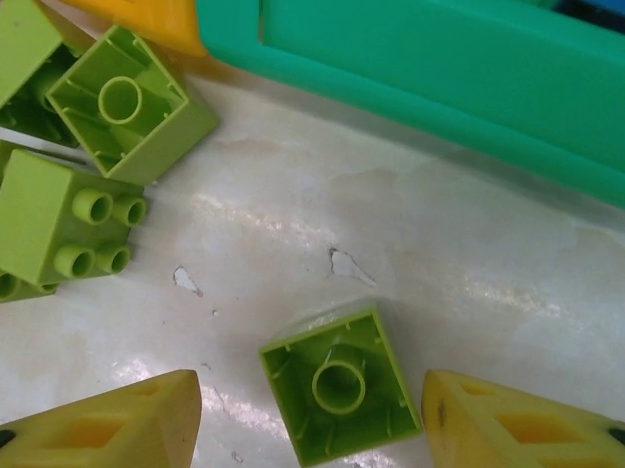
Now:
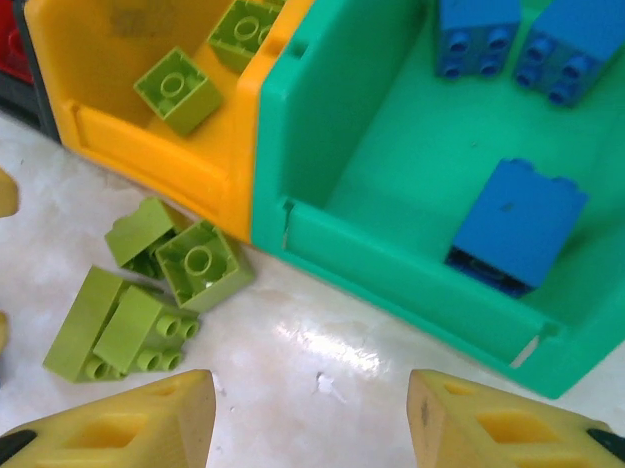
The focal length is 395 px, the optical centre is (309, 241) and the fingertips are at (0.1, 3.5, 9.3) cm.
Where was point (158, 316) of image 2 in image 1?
[70, 192]
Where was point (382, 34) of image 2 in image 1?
out of view
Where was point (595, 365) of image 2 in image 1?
out of view
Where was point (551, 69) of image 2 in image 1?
out of view
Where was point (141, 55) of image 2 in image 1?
out of view
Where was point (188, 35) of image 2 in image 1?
out of view
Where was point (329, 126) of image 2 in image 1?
out of view
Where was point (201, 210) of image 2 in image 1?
[104, 0]
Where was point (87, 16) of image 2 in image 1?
out of view
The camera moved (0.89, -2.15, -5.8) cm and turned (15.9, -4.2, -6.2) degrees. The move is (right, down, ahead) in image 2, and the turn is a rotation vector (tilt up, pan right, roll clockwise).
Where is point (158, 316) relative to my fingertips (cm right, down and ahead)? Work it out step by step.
Same point in image 1: (70, 192)
Lens distortion: small
Corrected for the turn = (70, 192) rotated by (-15.9, 4.2, 6.2) degrees = (109, 279)
Parallax in x = 109 - 158 = -49 px
Pixels from centre = 109 - 309 = -200 px
Depth = (focal length * move right - pixels from centre * move ahead) / parallax = (395 * 0.89 - (-200) * (-5.8)) / (-49) = (351.55 - 1160) / (-49) = -808.45 / (-49) = 16.5 cm
Right of the camera = (x - centre x) * depth / focal length = (158 - 309) * 16.5 / 395 = -6.3 cm
Down from the camera = (y - centre y) * depth / focal length = (316 - 241) * 16.5 / 395 = 3.1 cm
From the fingertips = (right, down, depth) - fingertips = (-6.3, 3.1, 16.5) - (0.1, 3.5, 9.3) = (-6.4, -0.4, 7.2) cm
Between the fingers? no
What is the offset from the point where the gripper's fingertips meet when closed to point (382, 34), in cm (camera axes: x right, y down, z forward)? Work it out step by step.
Same point in image 1: out of view, so can't triangulate
Estimated depth ~ 15.9 cm
Right of the camera = (x - centre x) * depth / focal length = (382 - 309) * 15.9 / 395 = 2.9 cm
Down from the camera = (y - centre y) * depth / focal length = (34 - 241) * 15.9 / 395 = -8.3 cm
From the fingertips = (right, down, depth) - fingertips = (2.9, -8.3, 15.9) - (0.1, 3.5, 9.3) = (2.8, -11.8, 6.6) cm
Between the fingers? no
